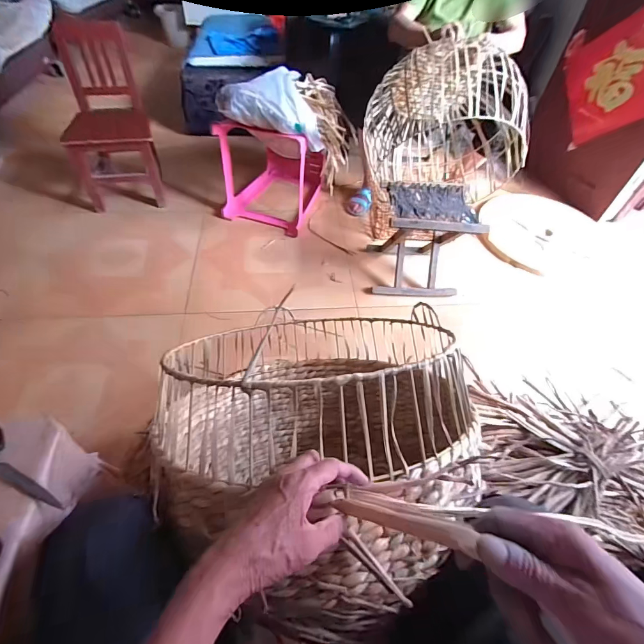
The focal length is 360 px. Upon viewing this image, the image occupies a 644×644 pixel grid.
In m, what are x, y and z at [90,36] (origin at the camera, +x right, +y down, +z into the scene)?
(-0.845, -1.043, 1.298)

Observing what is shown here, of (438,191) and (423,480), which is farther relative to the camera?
(438,191)

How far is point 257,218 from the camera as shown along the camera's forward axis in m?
1.53

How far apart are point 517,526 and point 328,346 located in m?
0.64

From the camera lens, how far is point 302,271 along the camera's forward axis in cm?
135.8

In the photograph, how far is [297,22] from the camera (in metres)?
1.66

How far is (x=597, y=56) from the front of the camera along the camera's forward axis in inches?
60.15

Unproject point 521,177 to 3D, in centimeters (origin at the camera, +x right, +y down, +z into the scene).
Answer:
(104.6, -75.7, 186.9)

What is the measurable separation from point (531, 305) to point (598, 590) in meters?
1.48

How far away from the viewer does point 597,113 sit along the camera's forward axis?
1.59 meters

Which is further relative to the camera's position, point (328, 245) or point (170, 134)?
point (170, 134)

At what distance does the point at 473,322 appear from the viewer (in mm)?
1678

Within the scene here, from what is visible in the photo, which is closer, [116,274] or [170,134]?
[116,274]

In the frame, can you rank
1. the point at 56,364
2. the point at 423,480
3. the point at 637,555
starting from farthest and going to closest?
the point at 56,364 → the point at 637,555 → the point at 423,480

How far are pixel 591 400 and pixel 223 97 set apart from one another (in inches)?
58.39

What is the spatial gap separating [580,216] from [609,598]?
1981 millimetres

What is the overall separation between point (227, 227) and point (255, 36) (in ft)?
3.76

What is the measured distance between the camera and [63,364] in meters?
1.06

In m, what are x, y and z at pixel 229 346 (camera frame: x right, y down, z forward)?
(-0.203, 0.054, 0.784)

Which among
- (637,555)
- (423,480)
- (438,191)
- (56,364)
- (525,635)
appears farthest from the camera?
(438,191)

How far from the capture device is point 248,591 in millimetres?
276

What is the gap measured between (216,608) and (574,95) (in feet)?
7.39

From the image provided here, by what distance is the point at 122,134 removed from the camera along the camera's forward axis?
131.6cm
